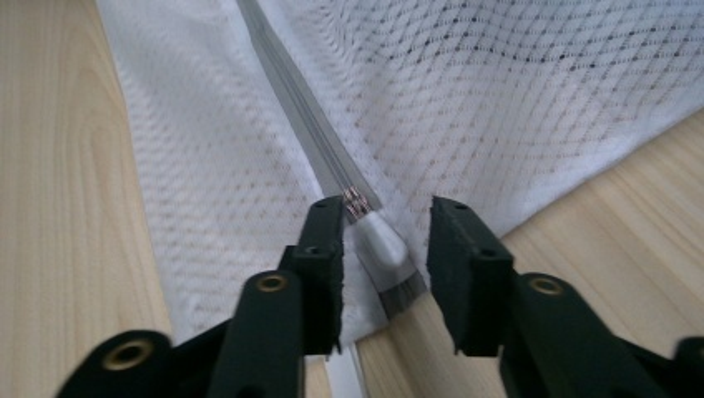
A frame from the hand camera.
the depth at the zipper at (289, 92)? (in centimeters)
It's roughly 18.1 centimeters from the lens.
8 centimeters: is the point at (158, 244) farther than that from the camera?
yes
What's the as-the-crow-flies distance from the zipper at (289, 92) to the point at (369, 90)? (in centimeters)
About 4.1 centimeters, straight-line.
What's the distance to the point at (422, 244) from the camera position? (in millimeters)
127 millimeters.
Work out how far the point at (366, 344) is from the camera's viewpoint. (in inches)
Around 4.9 inches.
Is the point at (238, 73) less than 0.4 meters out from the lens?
yes
